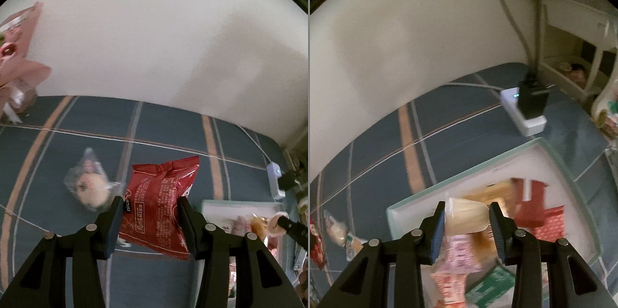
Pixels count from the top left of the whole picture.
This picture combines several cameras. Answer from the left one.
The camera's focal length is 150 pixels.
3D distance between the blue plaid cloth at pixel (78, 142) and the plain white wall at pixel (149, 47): 28 cm
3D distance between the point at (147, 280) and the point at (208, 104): 47 cm
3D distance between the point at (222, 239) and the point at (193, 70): 38 cm
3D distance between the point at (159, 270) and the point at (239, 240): 19 cm
